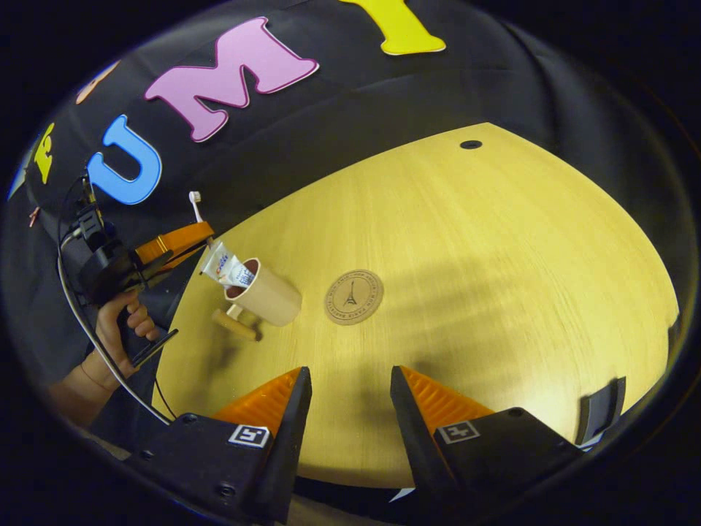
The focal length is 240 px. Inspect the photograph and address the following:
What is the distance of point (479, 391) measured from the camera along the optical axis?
16.5 centimetres

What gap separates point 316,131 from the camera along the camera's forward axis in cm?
49.4

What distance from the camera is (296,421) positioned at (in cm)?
8.4

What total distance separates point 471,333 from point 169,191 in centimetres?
81.4

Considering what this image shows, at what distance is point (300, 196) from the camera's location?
25.00 inches

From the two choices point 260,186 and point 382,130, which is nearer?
point 382,130

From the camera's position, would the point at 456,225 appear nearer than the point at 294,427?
No

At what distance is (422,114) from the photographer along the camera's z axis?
0.464m

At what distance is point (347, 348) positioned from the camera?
0.889 feet

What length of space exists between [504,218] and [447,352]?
21.7cm

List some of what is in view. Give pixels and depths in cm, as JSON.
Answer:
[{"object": "white toothpaste tube", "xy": [223, 266], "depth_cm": 26.5}, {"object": "side handle", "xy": [239, 326], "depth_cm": 31.6}, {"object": "round brown coaster", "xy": [353, 296], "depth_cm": 31.9}]

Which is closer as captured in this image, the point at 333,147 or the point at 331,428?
the point at 331,428

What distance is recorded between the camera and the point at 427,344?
0.744ft

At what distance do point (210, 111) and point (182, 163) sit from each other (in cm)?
19.3

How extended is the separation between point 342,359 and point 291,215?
1.460 ft

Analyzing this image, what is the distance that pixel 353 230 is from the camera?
1.375ft

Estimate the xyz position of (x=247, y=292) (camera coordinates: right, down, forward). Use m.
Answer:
(-0.131, 0.043, 0.280)

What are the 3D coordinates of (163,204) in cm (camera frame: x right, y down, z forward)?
(-59.5, -22.3, 56.0)
